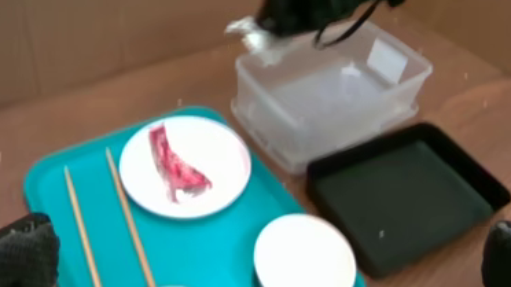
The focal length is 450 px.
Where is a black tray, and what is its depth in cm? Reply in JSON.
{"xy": [408, 195], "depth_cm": 67.6}
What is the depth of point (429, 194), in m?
0.684
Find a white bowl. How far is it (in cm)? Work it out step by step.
Location: (304, 264)
Opposite edges: (259, 285), (348, 244)
Size in pixels = sqrt((348 - 259)^2 + (285 - 244)^2) = 98 px
Physical size: about 11.9 cm
Distance = focal length * physical size / size in pixels = 450 * 11.9 / 98 = 54.6 cm
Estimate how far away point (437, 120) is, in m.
0.836
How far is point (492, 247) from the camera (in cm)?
9.3
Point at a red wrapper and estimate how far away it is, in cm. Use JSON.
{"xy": [175, 161], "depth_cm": 64.4}
